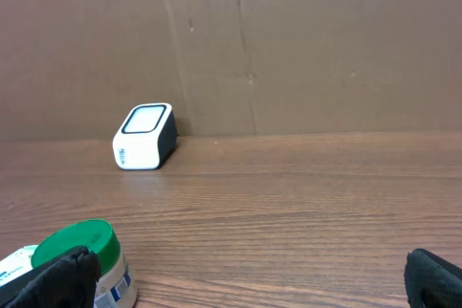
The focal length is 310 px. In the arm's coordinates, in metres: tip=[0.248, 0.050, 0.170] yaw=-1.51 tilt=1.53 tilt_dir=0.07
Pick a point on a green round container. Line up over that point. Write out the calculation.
Green round container: at (91, 232)
Spot straight below the gripper: below the image
Offset right in the image ≈ -0.163 m
Offset up in the image ≈ 0.144 m
Image right, in the arm's axes = (cos(yaw), sin(yaw)) = (cos(-1.51), sin(-1.51)) = (0.061, -0.998)
Image up, in the arm's axes = (-sin(yaw), cos(yaw)) = (0.998, 0.061)
Move = offset right * image right + offset up * image up = -0.163 * (0.061, -0.998) + 0.144 * (0.998, 0.061) = (0.134, 0.171) m
Goal = tip + move = (0.248, 0.050) + (0.134, 0.171) = (0.382, 0.221) m
Length of the move = sqrt(0.134^2 + 0.171^2) = 0.217 m
Already lined up (within 0.02 m)? 0.217 >= 0.02, so no
